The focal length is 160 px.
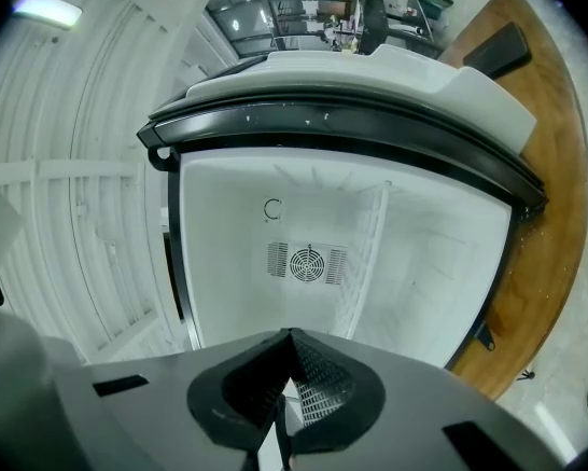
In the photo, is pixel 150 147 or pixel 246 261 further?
pixel 246 261

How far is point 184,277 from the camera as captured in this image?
0.183m

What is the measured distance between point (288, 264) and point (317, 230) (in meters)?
0.107

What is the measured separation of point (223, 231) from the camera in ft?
0.838

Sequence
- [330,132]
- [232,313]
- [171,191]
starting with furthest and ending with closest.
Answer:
[232,313] > [171,191] > [330,132]

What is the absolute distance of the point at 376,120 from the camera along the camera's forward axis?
0.096 meters

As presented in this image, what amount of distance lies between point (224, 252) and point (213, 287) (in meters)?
0.061

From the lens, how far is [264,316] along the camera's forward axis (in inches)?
16.34

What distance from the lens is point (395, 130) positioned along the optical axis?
0.099 meters

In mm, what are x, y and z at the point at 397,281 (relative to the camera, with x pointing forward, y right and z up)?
(348, 253, -109)

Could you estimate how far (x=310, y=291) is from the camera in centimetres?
38.7

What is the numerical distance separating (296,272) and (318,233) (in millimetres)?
106

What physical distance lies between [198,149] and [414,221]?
0.409 m

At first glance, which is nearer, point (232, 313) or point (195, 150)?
point (195, 150)

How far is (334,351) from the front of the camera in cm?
7.0

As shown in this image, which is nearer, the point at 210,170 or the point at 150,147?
the point at 150,147

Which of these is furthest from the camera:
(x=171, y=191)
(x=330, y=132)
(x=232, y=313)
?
(x=232, y=313)

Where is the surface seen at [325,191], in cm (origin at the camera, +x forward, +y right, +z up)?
(33.7, 6.7, 9.4)

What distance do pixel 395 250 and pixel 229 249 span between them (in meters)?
0.354

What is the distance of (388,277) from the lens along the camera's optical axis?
0.351 meters

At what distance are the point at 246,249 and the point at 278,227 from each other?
0.088 meters

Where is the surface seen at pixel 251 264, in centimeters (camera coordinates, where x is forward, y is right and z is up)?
(38.7, -10.5, -7.1)

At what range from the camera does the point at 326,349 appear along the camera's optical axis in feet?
0.237
